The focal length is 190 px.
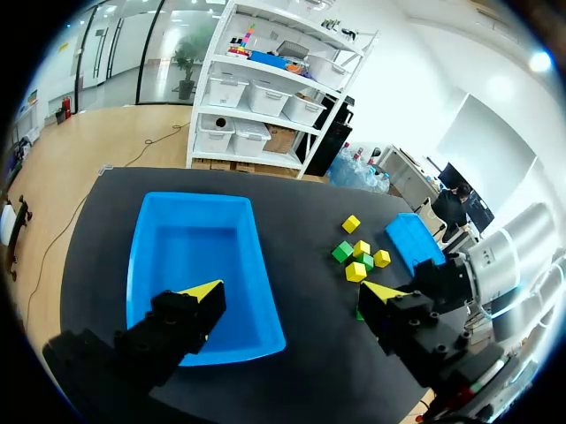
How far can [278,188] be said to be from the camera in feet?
1.504

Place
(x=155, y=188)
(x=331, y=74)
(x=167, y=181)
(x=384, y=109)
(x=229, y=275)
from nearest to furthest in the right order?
(x=229, y=275)
(x=155, y=188)
(x=167, y=181)
(x=331, y=74)
(x=384, y=109)

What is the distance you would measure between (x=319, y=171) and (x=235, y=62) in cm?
146.4

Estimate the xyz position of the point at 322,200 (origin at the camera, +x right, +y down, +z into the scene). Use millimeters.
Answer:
(84, -41, 505)

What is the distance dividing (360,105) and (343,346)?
97.45 inches

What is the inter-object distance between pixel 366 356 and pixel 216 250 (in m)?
0.326

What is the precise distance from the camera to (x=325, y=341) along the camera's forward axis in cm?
24.6

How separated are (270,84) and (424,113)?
2.580 meters

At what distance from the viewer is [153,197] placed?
216mm

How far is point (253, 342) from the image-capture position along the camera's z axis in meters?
0.209

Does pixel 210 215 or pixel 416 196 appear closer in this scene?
pixel 210 215

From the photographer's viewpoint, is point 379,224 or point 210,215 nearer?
point 210,215

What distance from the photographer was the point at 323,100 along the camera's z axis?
1650mm

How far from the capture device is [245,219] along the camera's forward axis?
0.282m

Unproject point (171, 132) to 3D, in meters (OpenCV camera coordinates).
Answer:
(-1.340, -0.934, 1.600)

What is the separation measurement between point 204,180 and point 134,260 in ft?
0.842

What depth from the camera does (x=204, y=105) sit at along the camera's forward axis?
3.507 ft

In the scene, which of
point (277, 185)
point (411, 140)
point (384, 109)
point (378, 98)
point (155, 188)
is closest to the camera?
point (155, 188)

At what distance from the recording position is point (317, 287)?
31.4 centimetres

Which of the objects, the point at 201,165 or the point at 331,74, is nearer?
the point at 331,74

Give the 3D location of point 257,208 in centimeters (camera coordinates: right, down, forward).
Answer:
(-7.1, -1.7, 38.7)

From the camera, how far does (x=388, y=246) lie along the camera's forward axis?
1.632 ft

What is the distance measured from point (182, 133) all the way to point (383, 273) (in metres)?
2.164
